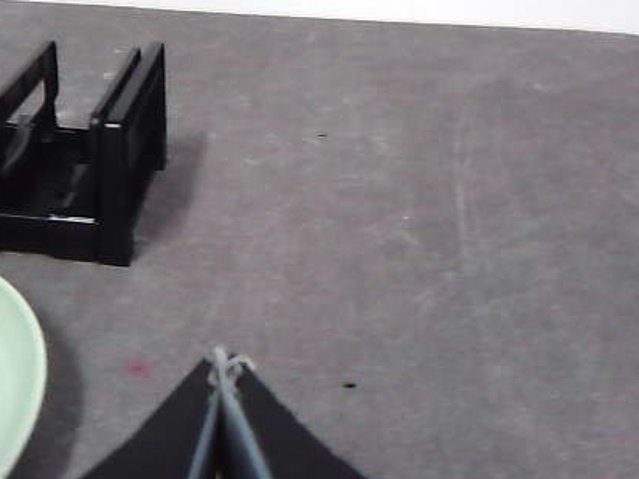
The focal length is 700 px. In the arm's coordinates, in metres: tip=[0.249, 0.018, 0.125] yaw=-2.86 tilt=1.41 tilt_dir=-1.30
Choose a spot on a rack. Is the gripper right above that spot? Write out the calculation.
Rack: pixel (27, 183)
Going straight down, the gripper lands: below the image
Gap right in the image ≈ -0.109 m
Gap up in the image ≈ 0.260 m
Image right, in the arm's axes = (cos(yaw), sin(yaw)) = (cos(-2.86), sin(-2.86)) = (-0.961, -0.278)
Image up, in the arm's axes = (-sin(yaw), cos(yaw)) = (0.278, -0.961)
Move = gap right · image right + gap up · image up = -0.109 · (-0.961, -0.278) + 0.260 · (0.278, -0.961) = (0.177, -0.220) m
Target = tip + move = (0.249, 0.018) + (0.177, -0.220) = (0.426, -0.202) m
Distance to move = √(0.177² + (-0.220)²) = 0.282 m
Lined up (within 0.02 m)? 0.282 ≥ 0.02, so no
